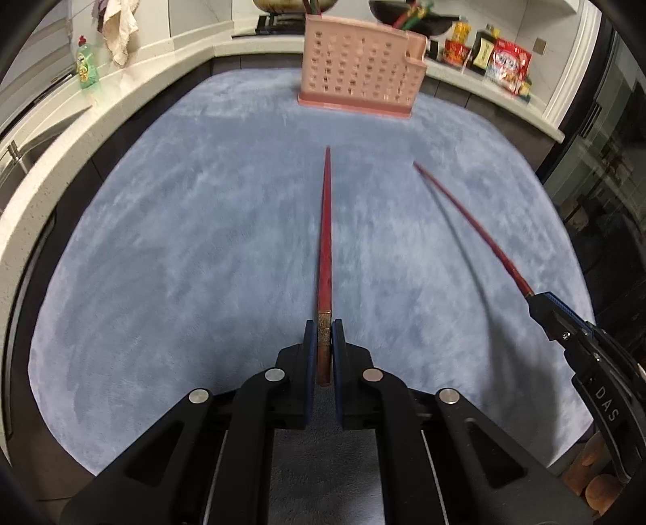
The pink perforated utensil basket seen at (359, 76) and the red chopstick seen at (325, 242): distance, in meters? roughly 0.273 meters
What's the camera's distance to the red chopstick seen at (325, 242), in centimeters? roughly 17.3 centimeters
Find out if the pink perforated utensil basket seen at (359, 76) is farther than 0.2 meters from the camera yes
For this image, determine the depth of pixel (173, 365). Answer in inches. roughly 5.1 inches
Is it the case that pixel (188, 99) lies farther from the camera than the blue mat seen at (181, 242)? yes
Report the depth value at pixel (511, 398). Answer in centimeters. roughly 13.8 centimeters
